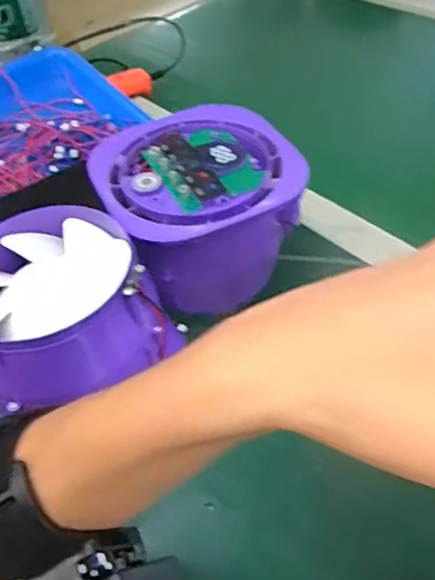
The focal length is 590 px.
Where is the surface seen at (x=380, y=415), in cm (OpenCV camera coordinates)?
(4.4, 3.4, 16.6)

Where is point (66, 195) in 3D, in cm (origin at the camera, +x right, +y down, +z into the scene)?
(-13.7, -8.6, 51.9)

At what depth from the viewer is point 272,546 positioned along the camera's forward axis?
1.137 ft

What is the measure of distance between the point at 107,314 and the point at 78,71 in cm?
35.6

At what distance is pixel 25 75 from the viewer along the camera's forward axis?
1.886 ft

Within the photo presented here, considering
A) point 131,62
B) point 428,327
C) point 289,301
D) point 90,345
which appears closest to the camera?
point 428,327

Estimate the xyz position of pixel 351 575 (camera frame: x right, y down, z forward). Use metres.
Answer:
(0.072, 0.152, 0.334)

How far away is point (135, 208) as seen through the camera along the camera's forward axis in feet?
1.291

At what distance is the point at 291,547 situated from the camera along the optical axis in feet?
1.129

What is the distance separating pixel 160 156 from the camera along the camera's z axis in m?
0.413

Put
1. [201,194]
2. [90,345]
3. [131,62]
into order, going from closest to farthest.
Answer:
[90,345] < [201,194] < [131,62]

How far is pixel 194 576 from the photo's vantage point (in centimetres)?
34.8

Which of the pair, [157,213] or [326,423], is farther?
[157,213]

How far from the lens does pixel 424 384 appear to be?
16.3cm

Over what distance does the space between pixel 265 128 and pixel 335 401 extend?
0.310 meters

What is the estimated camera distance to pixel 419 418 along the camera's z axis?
0.162m

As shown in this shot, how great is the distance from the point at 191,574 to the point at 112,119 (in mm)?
402

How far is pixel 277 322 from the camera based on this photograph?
0.193 m

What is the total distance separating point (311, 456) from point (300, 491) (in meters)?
0.021

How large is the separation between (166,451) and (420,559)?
193mm

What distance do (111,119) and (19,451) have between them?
0.409m

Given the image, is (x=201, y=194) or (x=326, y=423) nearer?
(x=326, y=423)

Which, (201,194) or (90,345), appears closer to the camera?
(90,345)
